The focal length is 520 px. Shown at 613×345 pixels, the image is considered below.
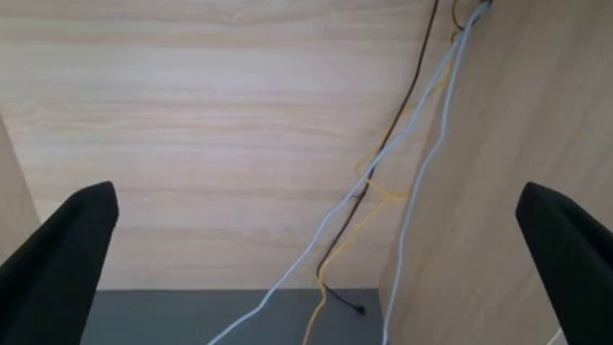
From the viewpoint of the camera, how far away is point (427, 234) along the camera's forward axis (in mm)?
956

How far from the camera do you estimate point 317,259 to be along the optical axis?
3.799 ft

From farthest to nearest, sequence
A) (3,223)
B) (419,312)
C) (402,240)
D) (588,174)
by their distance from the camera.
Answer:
(402,240) > (419,312) > (3,223) > (588,174)

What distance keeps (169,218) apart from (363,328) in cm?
47.8

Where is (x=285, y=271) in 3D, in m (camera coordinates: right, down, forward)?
(-0.044, 0.220, 1.174)

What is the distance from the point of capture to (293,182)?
3.319 feet

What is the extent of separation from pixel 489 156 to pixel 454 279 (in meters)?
0.210

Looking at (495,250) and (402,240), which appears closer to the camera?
(495,250)

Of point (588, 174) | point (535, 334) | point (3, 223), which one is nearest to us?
point (588, 174)

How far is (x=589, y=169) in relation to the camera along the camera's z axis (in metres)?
0.549

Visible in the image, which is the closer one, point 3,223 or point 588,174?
point 588,174

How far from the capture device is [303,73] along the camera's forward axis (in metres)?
0.868

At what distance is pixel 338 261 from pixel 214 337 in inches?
12.21

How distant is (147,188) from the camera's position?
99.4 centimetres

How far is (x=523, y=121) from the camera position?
673 millimetres

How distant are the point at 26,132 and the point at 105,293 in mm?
446

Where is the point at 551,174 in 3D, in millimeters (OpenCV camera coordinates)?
(269, 4, 610)

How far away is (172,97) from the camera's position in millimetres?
877

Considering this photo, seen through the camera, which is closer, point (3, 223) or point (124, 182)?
point (3, 223)

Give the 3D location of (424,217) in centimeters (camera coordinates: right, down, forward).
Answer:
(20.9, 8.3, 96.8)

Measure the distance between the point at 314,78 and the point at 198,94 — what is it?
18.6 centimetres

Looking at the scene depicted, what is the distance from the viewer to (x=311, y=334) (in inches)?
44.90

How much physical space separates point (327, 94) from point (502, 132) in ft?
0.948
